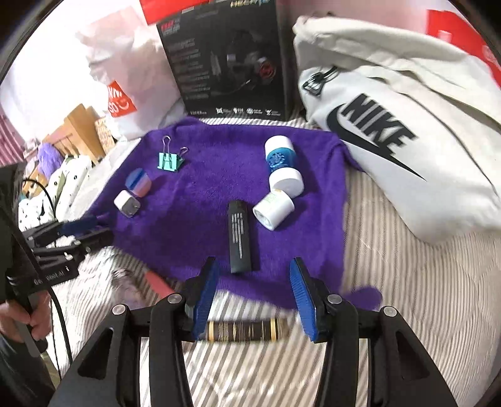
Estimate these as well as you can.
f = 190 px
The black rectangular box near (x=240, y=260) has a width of 2.0 centimeters.
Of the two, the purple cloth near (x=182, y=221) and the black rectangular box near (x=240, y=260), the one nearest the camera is the black rectangular box.
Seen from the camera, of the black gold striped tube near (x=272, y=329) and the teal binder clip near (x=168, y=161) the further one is the teal binder clip.
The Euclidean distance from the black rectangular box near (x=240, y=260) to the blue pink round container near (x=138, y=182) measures 18.6 centimeters.
